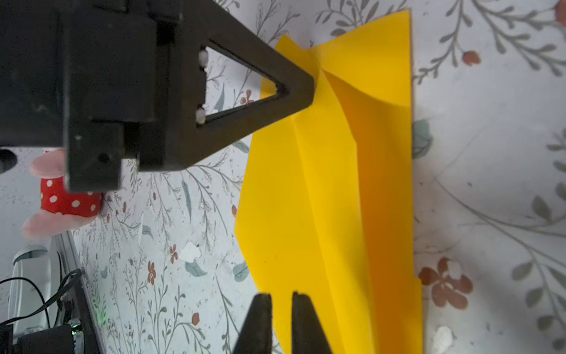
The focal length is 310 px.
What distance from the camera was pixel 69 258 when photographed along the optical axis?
20.11 inches

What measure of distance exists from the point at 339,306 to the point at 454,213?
0.062 meters

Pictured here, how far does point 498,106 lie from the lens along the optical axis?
10.3 centimetres

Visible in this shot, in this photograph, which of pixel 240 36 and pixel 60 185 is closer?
pixel 240 36

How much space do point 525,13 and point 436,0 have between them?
31 millimetres

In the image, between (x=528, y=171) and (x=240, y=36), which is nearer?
(x=528, y=171)

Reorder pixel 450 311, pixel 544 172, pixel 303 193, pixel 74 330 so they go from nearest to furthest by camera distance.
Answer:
pixel 544 172, pixel 450 311, pixel 303 193, pixel 74 330

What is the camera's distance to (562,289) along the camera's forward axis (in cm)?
9.4

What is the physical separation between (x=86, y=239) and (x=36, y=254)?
7.30 inches

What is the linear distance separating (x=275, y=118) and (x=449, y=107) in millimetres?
74

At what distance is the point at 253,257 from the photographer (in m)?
0.191

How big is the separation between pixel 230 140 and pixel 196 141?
17mm

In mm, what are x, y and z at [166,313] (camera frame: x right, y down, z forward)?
(-96, 103, 269)

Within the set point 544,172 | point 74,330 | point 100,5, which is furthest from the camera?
point 74,330

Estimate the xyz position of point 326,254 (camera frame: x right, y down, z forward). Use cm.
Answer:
(2.0, 3.3, 15.0)

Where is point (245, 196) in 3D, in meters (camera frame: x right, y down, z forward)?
(-0.023, 0.010, 0.198)

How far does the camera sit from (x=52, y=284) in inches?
19.86

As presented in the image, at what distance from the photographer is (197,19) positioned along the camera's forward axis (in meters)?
0.107

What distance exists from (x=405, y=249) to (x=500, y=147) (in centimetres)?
4.8

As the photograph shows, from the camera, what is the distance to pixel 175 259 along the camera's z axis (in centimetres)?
26.3

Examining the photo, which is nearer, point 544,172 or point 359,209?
point 544,172

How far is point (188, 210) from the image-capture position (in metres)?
0.252

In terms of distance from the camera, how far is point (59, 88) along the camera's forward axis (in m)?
0.088
